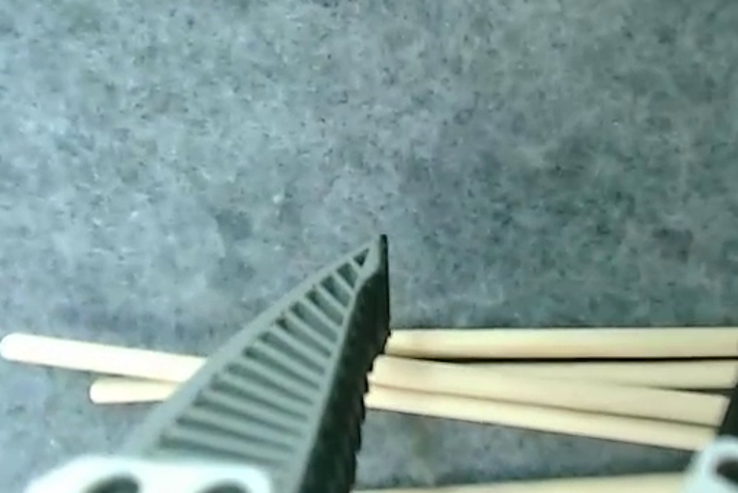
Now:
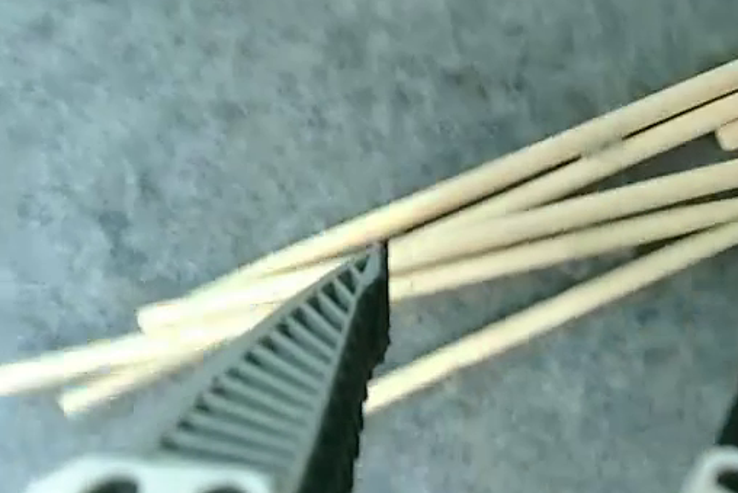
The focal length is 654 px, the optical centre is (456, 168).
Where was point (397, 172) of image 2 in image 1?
[560, 297]
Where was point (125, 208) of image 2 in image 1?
[252, 220]
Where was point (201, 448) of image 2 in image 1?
on the gripper
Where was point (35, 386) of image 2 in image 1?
[60, 363]
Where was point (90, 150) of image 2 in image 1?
[241, 146]
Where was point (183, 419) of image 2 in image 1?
on the gripper
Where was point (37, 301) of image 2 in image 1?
[101, 275]
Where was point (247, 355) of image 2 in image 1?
on the gripper
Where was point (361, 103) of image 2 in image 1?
[555, 218]
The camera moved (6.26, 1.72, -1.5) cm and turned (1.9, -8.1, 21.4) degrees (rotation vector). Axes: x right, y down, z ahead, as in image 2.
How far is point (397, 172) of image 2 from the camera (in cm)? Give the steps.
Match in image 1: (560, 297)
Lens distortion: small
Corrected for the turn = (560, 297) rotated by (-1.9, 8.1, -21.4) degrees = (703, 258)
Disparity in x = 703 − 397 = 306 px
Pixels from centre = 703 − 456 = 247 px
Depth = (focal length × move right − pixels from centre × move ahead) / disparity = (654 × 6.26 − 247 × (-1.5)) / 306 = (4094.04 − (-370.5)) / 306 = 4464.54 / 306 = 14.6 cm
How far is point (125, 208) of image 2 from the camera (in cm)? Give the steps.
Match in image 1: (252, 220)
Lens distortion: small
Corrected for the turn = (252, 220) rotated by (-1.9, 8.1, -21.4) degrees = (383, 292)
Disparity in x = 383 − 125 = 258 px
Pixels from centre = 383 − 456 = -73 px
Depth = (focal length × move right − pixels from centre × move ahead) / disparity = (654 × 6.26 − (-73) × (-1.5)) / 258 = (4094.04 − 109.5) / 258 = 3984.54 / 258 = 15.4 cm
